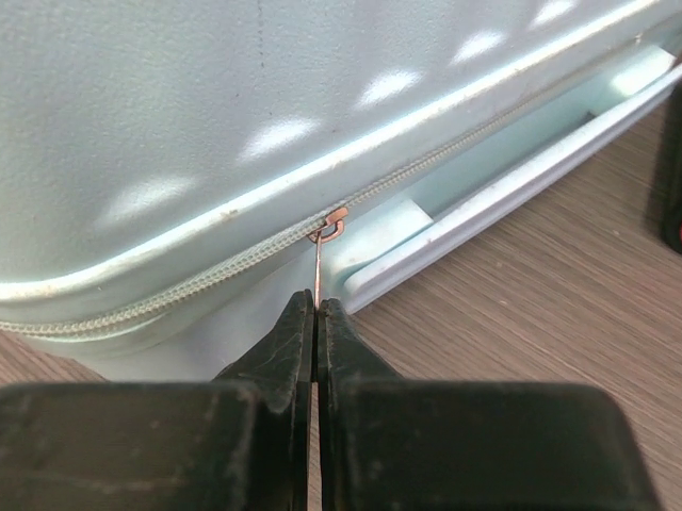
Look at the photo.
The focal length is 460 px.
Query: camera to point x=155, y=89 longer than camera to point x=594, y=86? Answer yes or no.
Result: no
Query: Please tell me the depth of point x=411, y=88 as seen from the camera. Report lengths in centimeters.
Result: 13.4
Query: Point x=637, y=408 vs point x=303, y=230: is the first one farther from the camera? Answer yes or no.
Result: yes
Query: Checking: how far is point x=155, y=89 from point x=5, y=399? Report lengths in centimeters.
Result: 7.1
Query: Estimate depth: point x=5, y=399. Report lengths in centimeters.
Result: 3.3
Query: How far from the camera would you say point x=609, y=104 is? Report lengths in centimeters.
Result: 23.5
